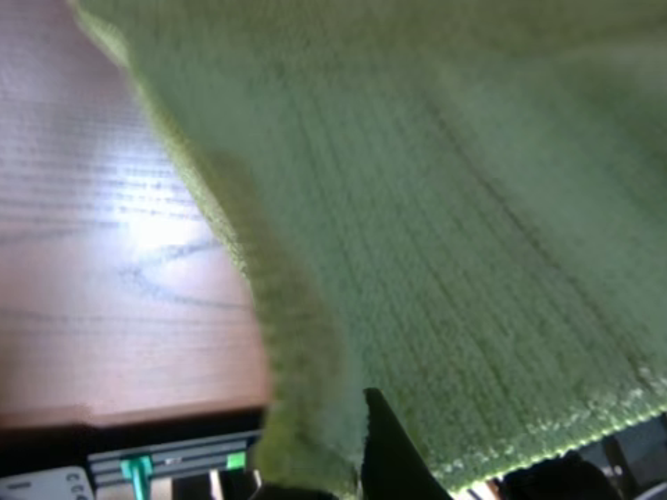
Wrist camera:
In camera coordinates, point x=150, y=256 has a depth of 28cm.
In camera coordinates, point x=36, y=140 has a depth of 22cm.
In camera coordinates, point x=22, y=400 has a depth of 32cm.
